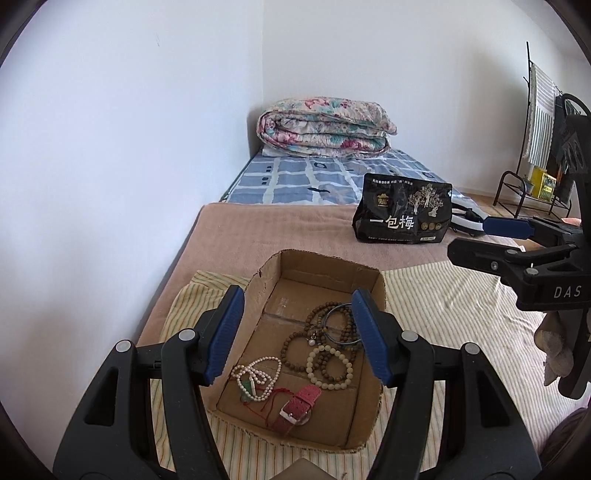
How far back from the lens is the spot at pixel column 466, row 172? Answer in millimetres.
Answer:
1638 millimetres
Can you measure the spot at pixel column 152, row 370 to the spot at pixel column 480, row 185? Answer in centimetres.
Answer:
254.9 centimetres
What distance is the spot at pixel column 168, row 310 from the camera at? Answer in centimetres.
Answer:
31.3 centimetres
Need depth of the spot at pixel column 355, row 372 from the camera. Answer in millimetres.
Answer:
244 millimetres
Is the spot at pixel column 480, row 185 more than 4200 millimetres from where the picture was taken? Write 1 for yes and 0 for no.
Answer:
0
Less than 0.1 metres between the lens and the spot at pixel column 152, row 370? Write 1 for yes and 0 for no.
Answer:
1
